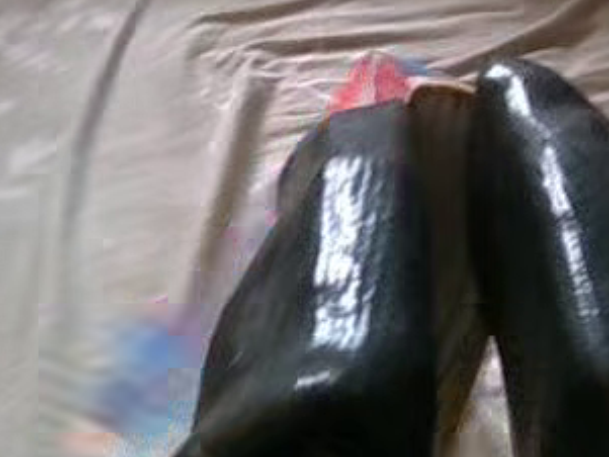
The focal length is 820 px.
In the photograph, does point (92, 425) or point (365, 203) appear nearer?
point (365, 203)

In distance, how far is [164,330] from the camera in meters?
0.519

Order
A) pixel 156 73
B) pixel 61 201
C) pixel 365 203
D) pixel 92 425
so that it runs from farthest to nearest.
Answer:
pixel 156 73 > pixel 61 201 > pixel 92 425 > pixel 365 203

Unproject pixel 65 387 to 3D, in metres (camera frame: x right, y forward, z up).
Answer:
(-0.137, 0.509, -0.091)

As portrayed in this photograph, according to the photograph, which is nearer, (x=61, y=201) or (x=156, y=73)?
(x=61, y=201)

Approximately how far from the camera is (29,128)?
75.3cm

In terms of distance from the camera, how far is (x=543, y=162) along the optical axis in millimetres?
70

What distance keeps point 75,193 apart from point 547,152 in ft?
2.034

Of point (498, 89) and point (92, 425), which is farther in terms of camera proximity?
point (92, 425)

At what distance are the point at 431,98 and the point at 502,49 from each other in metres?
0.577

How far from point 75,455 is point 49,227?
0.218 metres

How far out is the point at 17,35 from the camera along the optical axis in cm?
90.1

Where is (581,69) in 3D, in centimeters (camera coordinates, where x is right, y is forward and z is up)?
(21.2, 59.2, 12.1)

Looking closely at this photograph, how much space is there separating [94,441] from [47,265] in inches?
6.73

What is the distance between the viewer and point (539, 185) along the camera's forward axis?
69 millimetres

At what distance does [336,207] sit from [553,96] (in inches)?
1.08

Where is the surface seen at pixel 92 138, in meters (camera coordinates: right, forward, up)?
(-0.178, 0.711, 0.077)

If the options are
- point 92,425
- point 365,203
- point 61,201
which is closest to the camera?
point 365,203

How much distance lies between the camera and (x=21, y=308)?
57.7 centimetres

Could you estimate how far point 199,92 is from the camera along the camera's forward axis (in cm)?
71.6

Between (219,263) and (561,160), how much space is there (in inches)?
19.23

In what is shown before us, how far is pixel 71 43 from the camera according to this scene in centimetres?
85.1

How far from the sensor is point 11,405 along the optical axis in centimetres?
51.2
